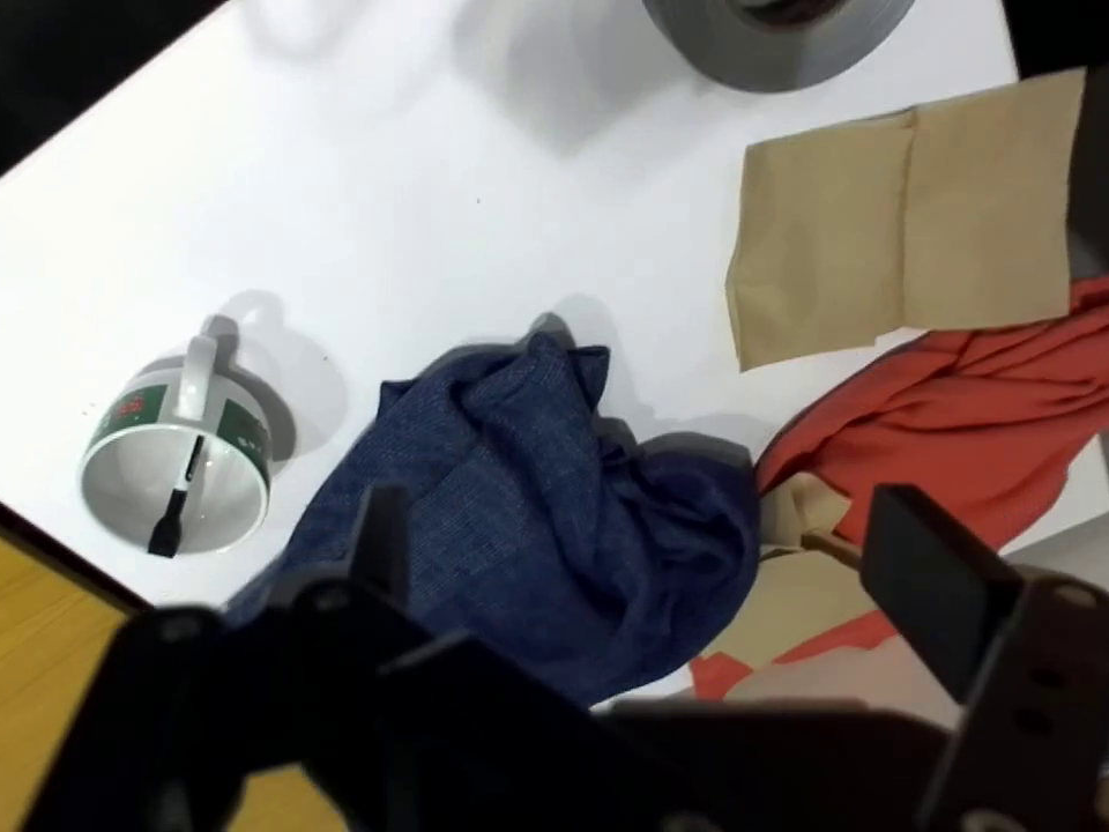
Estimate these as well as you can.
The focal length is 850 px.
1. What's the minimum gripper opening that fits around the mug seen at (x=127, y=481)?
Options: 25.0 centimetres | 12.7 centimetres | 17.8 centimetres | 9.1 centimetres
12.7 centimetres
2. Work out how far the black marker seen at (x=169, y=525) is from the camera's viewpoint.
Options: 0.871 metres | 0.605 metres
0.605 metres
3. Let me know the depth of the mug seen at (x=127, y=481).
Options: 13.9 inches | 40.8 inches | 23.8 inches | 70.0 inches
23.8 inches
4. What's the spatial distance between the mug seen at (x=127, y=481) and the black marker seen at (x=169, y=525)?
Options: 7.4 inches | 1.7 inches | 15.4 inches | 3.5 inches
1.7 inches
